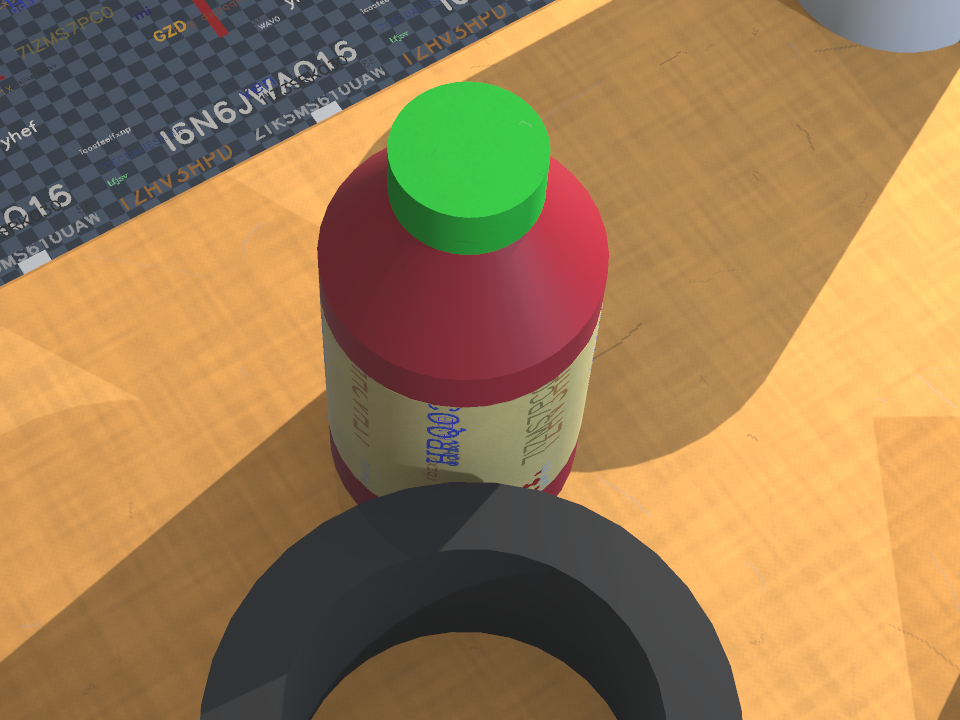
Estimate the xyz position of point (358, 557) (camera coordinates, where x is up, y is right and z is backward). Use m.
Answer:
(-0.040, -0.025, -0.409)

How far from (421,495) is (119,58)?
115.2 centimetres

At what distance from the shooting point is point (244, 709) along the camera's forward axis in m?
0.39

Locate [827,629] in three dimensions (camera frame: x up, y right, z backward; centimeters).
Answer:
(-6.1, 7.8, -45.7)

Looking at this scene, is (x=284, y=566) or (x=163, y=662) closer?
(x=284, y=566)

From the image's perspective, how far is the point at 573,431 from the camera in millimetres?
445

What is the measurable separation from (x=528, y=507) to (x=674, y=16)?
0.18m

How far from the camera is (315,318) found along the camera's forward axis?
490 mm

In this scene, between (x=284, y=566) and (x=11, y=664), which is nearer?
(x=284, y=566)

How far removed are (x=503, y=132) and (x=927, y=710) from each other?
0.17 metres

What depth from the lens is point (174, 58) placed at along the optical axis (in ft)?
4.96

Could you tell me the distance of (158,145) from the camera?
147.6 centimetres

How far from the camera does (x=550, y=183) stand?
1.283 feet

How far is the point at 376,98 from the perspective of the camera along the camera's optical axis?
0.52m

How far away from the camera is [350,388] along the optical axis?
0.42m

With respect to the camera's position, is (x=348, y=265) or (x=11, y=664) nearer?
(x=348, y=265)

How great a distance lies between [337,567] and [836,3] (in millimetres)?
214
